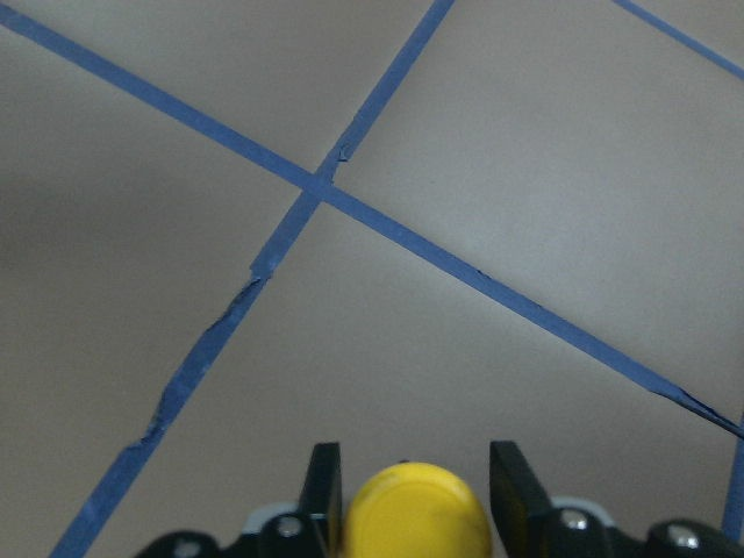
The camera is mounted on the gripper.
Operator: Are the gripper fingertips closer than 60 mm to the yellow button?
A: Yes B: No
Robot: A
